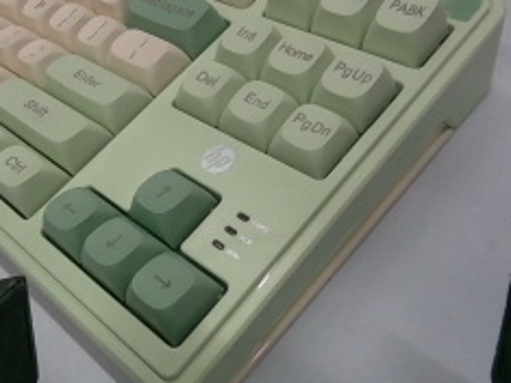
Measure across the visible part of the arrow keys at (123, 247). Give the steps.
Physical span ~ 1.6 cm
Endpoints: (98, 277), (139, 229)
Apparent span = sqrt((139 - 98)**2 + (277 - 229)**2) = 63 px
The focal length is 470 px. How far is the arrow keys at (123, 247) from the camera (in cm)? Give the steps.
Depth = focal length * physical span / apparent span = 470 * 1.6 / 63 = 11.9 cm
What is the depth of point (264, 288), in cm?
11.4
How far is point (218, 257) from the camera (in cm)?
11.9
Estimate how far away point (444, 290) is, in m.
0.129
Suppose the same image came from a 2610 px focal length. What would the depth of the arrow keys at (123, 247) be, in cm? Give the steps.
Depth = focal length * physical span / apparent span = 2610 * 1.6 / 63 = 66.3 cm
